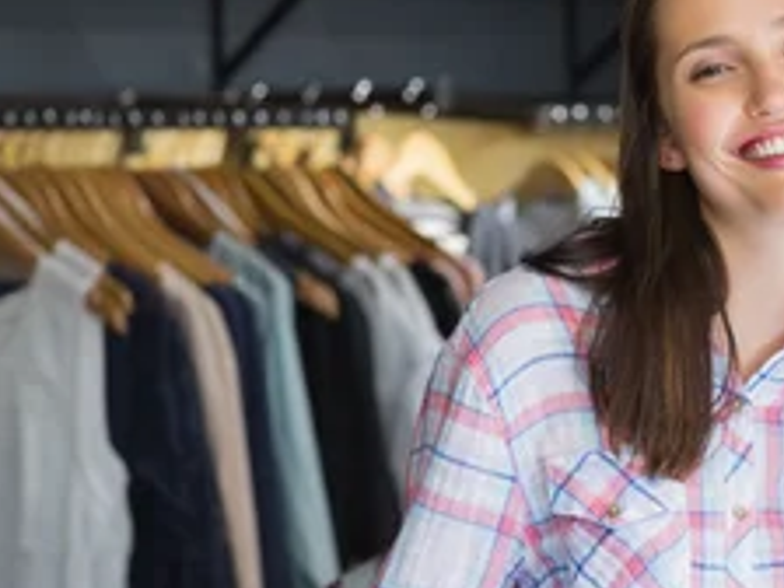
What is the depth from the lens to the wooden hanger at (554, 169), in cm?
598.0
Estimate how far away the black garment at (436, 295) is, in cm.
500.8
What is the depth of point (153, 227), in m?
4.84
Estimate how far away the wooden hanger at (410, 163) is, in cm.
566.4
